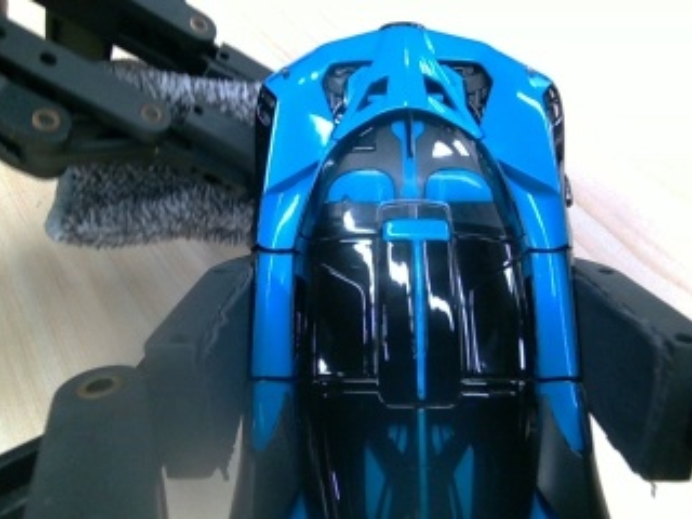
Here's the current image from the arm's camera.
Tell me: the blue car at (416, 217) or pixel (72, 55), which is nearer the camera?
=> The blue car at (416, 217), by the look of it.
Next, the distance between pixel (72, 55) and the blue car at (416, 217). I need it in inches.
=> That's roughly 3.5 in.
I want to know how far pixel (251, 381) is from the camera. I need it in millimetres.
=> Pixel (251, 381) sits about 79 mm away.
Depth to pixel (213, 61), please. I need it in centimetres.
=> Close to 13.6 cm.
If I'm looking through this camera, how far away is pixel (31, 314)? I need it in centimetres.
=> Roughly 21.5 cm from the viewpoint.
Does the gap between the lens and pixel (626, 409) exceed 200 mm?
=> No
